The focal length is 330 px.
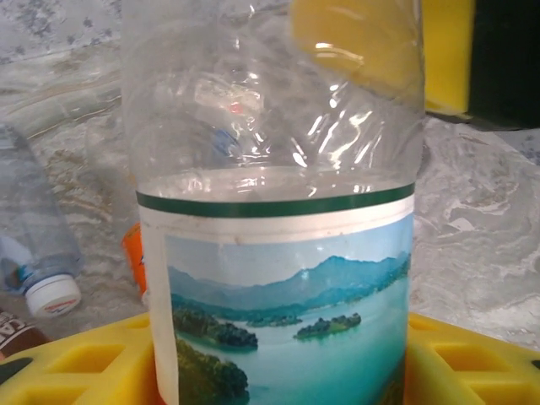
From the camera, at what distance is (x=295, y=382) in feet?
0.18

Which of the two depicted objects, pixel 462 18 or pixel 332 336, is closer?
pixel 332 336

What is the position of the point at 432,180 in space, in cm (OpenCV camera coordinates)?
(21.4, -3.1, 44.6)

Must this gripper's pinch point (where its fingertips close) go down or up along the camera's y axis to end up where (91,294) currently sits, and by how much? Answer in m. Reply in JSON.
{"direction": "down", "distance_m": 0.041}

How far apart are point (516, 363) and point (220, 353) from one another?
0.06 m

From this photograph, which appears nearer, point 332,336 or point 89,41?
point 332,336

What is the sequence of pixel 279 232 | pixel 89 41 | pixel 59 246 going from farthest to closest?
pixel 89 41 > pixel 59 246 > pixel 279 232

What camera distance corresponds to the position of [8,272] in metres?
0.25

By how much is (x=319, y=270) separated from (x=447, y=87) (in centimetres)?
8.4

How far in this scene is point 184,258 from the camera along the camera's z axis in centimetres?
5.6

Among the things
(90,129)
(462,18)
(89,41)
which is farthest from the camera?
(89,41)

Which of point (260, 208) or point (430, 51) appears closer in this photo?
point (260, 208)

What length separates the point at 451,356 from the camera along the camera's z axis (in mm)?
70

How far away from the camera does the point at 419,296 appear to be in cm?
34.1

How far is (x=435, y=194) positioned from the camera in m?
0.43

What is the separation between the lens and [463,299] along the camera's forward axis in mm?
350

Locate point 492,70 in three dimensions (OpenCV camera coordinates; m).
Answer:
(0.068, -0.041, 0.102)

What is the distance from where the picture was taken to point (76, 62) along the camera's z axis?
0.43 m

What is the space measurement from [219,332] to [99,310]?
0.26 metres

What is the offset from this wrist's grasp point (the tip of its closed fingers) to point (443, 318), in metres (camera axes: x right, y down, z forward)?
(0.170, 0.082, 0.240)

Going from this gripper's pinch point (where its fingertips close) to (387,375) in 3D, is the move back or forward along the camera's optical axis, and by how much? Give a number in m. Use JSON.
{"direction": "back", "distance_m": 0.030}

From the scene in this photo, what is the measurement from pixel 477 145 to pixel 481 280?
9.57 inches

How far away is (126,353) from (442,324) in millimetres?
71

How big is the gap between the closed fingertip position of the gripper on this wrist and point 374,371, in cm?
3.8

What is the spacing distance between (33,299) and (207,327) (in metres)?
0.24

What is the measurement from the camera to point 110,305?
274mm

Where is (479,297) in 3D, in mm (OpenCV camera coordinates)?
(223, 103, 356)
